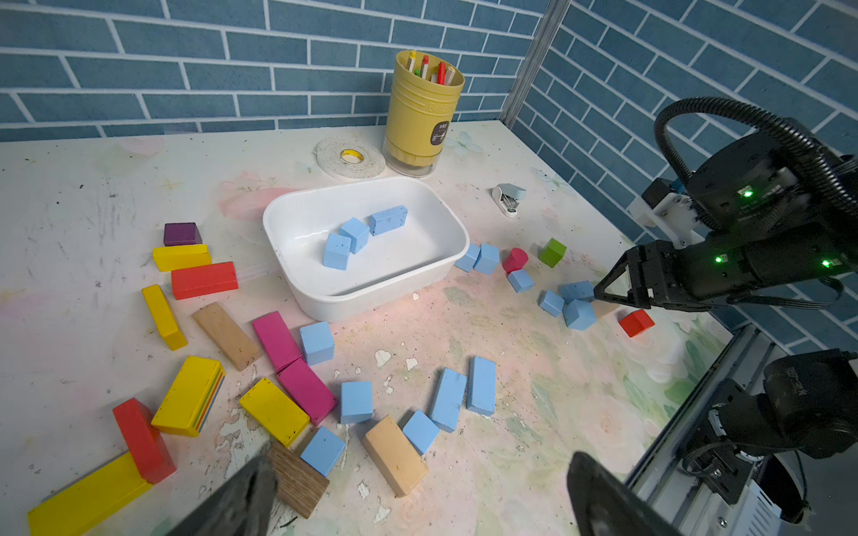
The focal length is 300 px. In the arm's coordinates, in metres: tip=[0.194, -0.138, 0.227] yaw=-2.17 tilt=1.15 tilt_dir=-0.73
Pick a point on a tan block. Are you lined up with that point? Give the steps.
Tan block: pixel (400, 464)
Spot straight below the gripper: (351, 509)
Offset right in the image: about 0.036 m
Offset up in the image: about 0.031 m
Image right, in the arm's axes = (cos(yaw), sin(yaw)) = (cos(-2.17), sin(-2.17)) = (-0.564, -0.826)
Image up, in the arm's axes = (-sin(yaw), cos(yaw)) = (0.826, -0.564)
Move = offset right * image right + offset up * image up = 0.036 * (-0.564, -0.826) + 0.031 * (0.826, -0.564) = (0.005, -0.047) m
Target = tip + move = (0.194, -0.138) + (0.005, -0.047) = (0.199, -0.185) m
Length of the move = sqrt(0.005^2 + (-0.047)^2) = 0.047 m
Lined up (within 0.02 m)? 0.047 >= 0.02, so no
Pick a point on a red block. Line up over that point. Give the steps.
Red block: pixel (144, 440)
Spot straight below the gripper: (351, 509)
Offset right in the image: about -0.165 m
Offset up in the image: about 0.038 m
Image right, in the arm's axes = (cos(yaw), sin(yaw)) = (cos(-2.17), sin(-2.17)) = (-0.564, -0.826)
Image up, in the arm's axes = (-sin(yaw), cos(yaw)) = (0.826, -0.564)
Move = offset right * image right + offset up * image up = -0.165 * (-0.564, -0.826) + 0.038 * (0.826, -0.564) = (0.124, 0.115) m
Target = tip + move = (0.194, -0.138) + (0.124, 0.115) = (0.318, -0.023) m
Length of the move = sqrt(0.124^2 + 0.115^2) = 0.169 m
Lined up before moving (within 0.02 m)? 0.169 >= 0.02, so no
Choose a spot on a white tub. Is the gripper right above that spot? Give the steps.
White tub: pixel (406, 257)
Spot straight below the gripper: (351, 509)
Offset right in the image: about 0.041 m
Offset up in the image: about 0.286 m
Image right, in the arm's axes = (cos(yaw), sin(yaw)) = (cos(-2.17), sin(-2.17)) = (-0.564, -0.826)
Image up, in the arm's axes = (-sin(yaw), cos(yaw)) = (0.826, -0.564)
Move = offset right * image right + offset up * image up = 0.041 * (-0.564, -0.826) + 0.286 * (0.826, -0.564) = (0.213, -0.195) m
Target = tip + move = (0.194, -0.138) + (0.213, -0.195) = (0.407, -0.333) m
Length of the move = sqrt(0.213^2 + (-0.195)^2) = 0.289 m
Lined up (within 0.02 m)? 0.289 >= 0.02, so no
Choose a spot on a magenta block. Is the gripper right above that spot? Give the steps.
Magenta block: pixel (272, 330)
Spot straight below the gripper: (351, 509)
Offset right in the image: about -0.104 m
Offset up in the image: about 0.145 m
Image right, in the arm's axes = (cos(yaw), sin(yaw)) = (cos(-2.17), sin(-2.17)) = (-0.564, -0.826)
Image up, in the arm's axes = (-sin(yaw), cos(yaw)) = (0.826, -0.564)
Move = offset right * image right + offset up * image up = -0.104 * (-0.564, -0.826) + 0.145 * (0.826, -0.564) = (0.178, 0.004) m
Target = tip + move = (0.194, -0.138) + (0.178, 0.004) = (0.372, -0.134) m
Length of the move = sqrt(0.178^2 + 0.004^2) = 0.178 m
Lined up (within 0.02 m)? 0.178 >= 0.02, so no
